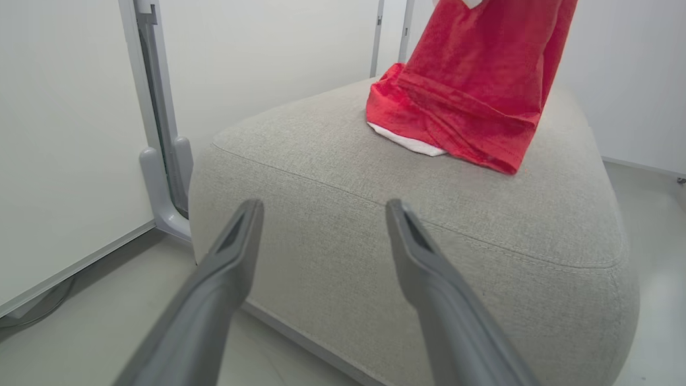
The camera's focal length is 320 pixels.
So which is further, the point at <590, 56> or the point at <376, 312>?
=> The point at <590, 56>
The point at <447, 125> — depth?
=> 37.4 cm
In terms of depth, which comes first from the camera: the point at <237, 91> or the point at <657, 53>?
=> The point at <237, 91>
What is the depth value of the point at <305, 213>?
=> 36.0 cm
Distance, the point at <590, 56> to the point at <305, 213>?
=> 127.0 cm
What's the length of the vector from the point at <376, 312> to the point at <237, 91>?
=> 68.0 cm
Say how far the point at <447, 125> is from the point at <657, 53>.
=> 119.5 cm
